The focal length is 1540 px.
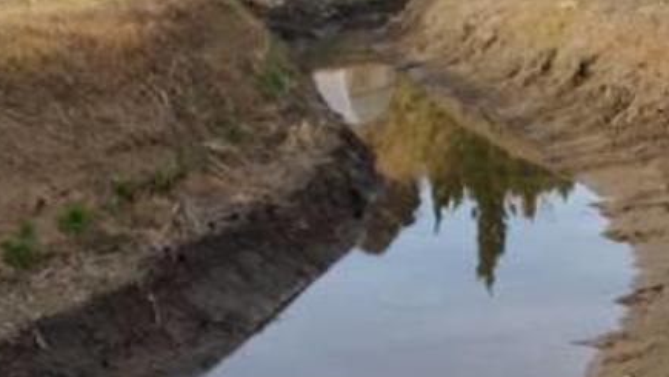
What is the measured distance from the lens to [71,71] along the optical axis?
46.7ft

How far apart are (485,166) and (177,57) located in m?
4.79

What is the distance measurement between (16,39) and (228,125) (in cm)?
271

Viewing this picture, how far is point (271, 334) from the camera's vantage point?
1213cm

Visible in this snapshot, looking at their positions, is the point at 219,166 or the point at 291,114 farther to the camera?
the point at 291,114

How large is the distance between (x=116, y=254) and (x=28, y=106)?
203 centimetres

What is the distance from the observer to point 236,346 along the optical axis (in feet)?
38.2

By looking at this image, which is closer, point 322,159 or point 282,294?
point 282,294

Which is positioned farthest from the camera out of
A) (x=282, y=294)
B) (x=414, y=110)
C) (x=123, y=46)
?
(x=414, y=110)

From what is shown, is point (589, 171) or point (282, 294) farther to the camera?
point (589, 171)

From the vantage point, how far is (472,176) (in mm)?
19110

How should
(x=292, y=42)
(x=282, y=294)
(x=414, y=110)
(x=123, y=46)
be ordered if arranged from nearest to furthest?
(x=282, y=294) < (x=123, y=46) < (x=414, y=110) < (x=292, y=42)

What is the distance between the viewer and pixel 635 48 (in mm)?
20574

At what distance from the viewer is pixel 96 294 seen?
10866mm

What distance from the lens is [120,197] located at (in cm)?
1267

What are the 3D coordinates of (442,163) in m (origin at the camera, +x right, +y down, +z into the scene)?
(1.40, -0.32, 20.07)

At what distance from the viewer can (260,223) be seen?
45.4 ft

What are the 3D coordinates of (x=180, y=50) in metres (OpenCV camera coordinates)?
(-1.71, -1.54, 17.19)

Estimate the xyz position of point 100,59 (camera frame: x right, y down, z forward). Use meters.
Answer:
(-2.25, -1.24, 14.88)

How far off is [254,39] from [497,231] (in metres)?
6.10

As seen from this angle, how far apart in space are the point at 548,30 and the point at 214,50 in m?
7.80

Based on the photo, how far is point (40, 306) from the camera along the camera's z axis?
1040cm

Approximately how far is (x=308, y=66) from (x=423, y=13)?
523cm
